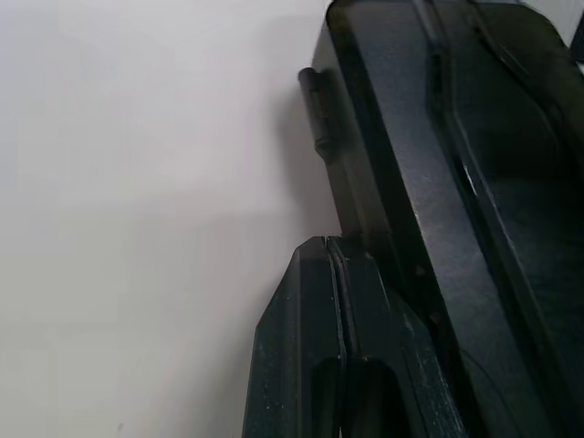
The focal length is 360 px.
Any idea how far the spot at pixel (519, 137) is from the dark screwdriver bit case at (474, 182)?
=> 0.02 meters
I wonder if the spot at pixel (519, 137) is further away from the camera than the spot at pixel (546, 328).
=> yes
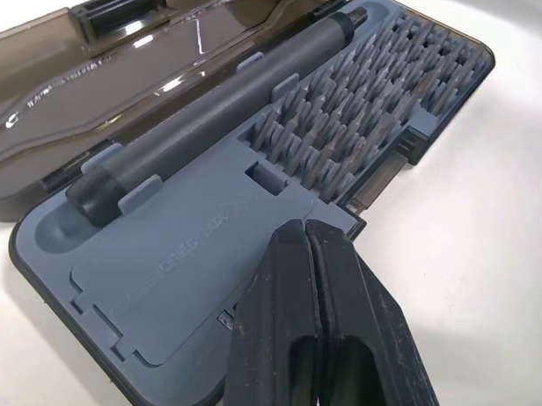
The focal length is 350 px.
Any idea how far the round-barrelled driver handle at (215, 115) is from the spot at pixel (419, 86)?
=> 0.09 meters
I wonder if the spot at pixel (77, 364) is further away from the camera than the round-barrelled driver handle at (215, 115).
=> no
